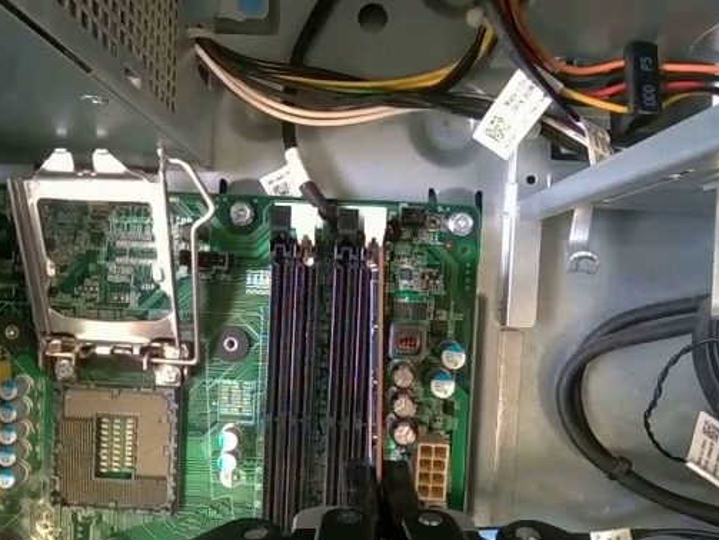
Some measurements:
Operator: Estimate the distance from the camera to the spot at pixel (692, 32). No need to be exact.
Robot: Roughly 16 cm.
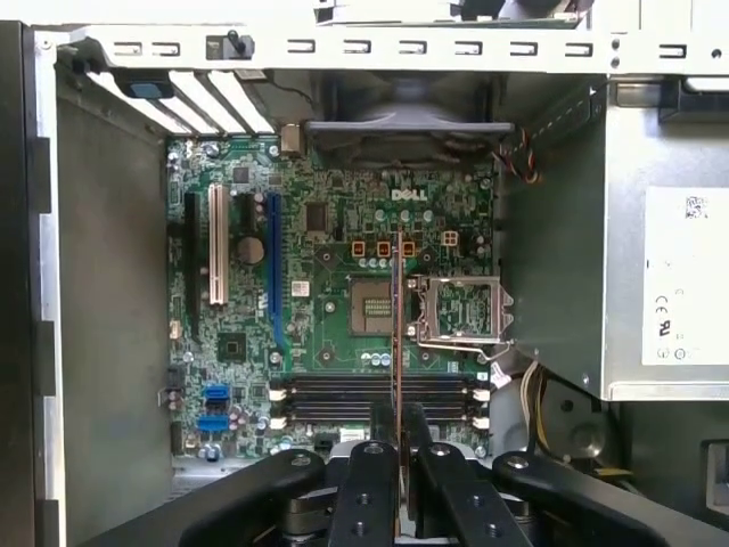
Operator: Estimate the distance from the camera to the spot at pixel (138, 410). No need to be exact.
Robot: Roughly 30 cm.
